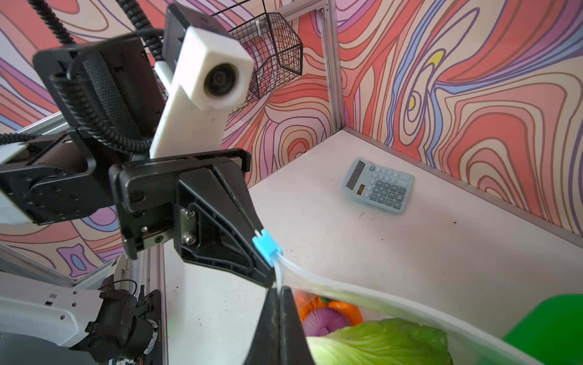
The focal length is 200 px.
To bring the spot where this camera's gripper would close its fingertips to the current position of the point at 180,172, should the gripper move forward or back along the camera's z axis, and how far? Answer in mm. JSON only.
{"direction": "forward", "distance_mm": 33}

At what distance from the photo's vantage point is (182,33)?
0.098 metres

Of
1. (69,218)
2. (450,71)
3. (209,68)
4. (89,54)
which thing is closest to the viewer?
(209,68)

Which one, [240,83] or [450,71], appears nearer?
[240,83]

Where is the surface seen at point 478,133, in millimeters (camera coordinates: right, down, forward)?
(413, -92, 421)

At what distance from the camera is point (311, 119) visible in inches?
29.61

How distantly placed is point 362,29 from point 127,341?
0.842 meters

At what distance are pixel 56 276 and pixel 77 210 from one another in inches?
25.76

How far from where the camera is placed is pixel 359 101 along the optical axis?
67.5 centimetres

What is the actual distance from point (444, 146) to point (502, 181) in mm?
123

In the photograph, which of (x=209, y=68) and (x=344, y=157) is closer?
(x=209, y=68)

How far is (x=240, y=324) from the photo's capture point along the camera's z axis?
0.403 meters

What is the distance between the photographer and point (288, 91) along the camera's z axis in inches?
26.11

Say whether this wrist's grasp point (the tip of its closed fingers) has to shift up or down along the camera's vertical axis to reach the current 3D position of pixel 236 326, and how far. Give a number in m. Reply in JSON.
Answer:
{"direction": "down", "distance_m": 0.218}

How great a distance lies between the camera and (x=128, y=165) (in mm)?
122

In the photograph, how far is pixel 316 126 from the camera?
781 mm

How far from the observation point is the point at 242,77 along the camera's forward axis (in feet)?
0.391

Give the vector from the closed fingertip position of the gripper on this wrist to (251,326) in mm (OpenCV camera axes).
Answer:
(-54, 213, 301)

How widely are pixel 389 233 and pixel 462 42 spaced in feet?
1.210

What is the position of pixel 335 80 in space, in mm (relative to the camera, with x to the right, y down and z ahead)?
(194, -324, 701)

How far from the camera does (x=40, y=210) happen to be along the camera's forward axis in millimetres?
173

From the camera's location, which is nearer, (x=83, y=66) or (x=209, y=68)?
(x=209, y=68)

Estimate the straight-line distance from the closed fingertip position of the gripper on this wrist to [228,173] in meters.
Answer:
0.081

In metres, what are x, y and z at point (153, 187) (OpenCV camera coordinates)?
(-0.074, 0.004, 0.120)

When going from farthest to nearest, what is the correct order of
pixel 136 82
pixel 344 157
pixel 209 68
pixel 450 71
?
1. pixel 344 157
2. pixel 450 71
3. pixel 136 82
4. pixel 209 68

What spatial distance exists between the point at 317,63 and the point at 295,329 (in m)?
0.733

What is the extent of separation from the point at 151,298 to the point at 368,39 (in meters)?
0.829
